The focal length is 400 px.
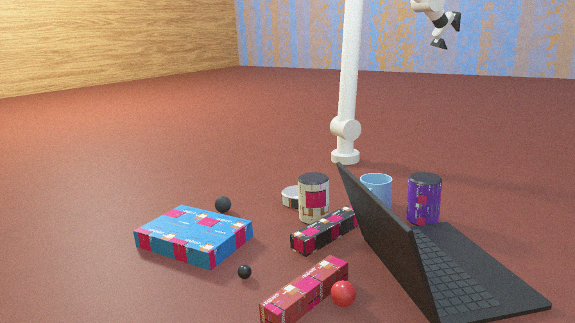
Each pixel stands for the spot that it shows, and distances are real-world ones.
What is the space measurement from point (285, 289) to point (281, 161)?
785mm

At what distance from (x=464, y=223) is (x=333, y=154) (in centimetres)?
53.0

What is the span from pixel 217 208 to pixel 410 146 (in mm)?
826

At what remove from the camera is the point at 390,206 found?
3.345 ft

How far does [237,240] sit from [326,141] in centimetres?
85.3

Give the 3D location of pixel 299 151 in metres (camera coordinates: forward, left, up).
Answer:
(1.519, -0.045, 0.038)

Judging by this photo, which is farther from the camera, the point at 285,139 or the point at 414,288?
the point at 285,139

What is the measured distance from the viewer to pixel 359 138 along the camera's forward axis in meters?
1.648

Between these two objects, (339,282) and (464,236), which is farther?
(464,236)

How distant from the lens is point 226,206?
1.026 m

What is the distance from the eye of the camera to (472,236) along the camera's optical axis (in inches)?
34.43

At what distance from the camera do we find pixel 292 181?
1236mm

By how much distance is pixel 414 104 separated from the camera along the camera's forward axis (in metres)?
2.248

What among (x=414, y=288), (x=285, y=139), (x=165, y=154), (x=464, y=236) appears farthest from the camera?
(x=285, y=139)

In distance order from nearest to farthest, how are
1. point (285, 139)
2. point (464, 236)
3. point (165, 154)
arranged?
point (464, 236)
point (165, 154)
point (285, 139)

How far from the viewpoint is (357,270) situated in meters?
0.775

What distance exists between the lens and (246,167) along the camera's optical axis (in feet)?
4.508

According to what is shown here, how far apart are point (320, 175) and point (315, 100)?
62.77 inches

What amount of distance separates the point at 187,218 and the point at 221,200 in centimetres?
11.9

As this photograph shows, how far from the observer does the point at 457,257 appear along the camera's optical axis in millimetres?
779

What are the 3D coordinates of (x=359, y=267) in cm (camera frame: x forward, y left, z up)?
(78.5, -13.9, -20.7)

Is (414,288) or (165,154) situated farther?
(165,154)

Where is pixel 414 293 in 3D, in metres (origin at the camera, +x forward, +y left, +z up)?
(0.648, -0.205, -0.212)
